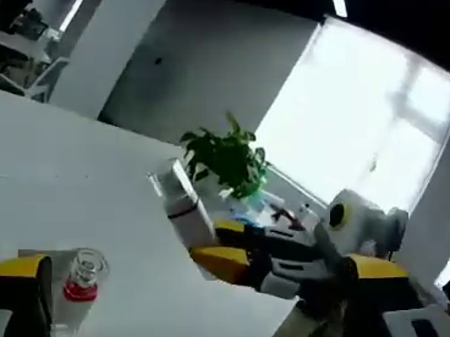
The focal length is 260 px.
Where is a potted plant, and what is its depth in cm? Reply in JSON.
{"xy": [224, 163], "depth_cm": 104.8}
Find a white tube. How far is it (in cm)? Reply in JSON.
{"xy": [184, 208], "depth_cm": 20.3}
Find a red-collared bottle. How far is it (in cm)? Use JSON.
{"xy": [82, 281], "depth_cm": 21.9}
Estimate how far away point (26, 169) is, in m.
0.540
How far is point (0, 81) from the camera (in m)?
1.469
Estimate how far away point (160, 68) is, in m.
3.556
